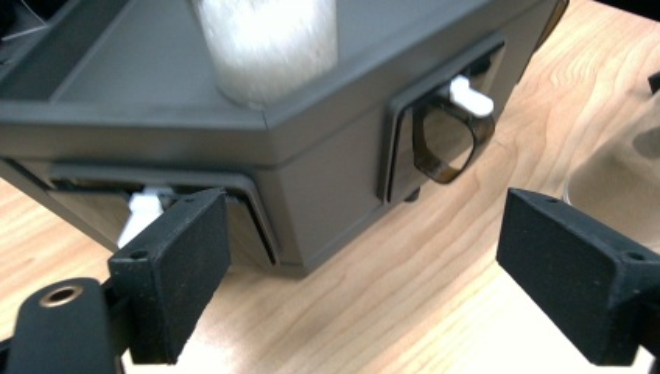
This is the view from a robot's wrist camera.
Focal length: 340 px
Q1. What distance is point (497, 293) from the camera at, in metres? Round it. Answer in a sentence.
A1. Point (497, 293) appears at a camera distance of 0.26 metres.

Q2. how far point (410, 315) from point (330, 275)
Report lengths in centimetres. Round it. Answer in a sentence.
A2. Taking depth into account, point (410, 315) and point (330, 275) are 6 centimetres apart.

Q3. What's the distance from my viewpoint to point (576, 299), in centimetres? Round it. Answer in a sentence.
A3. Along the camera's viewing axis, point (576, 299) is 7 centimetres out.

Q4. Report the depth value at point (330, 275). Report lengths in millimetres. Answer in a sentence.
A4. From the lens, point (330, 275) is about 242 millimetres away.

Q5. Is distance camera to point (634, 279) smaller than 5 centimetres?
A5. No.

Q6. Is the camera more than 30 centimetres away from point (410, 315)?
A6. No.

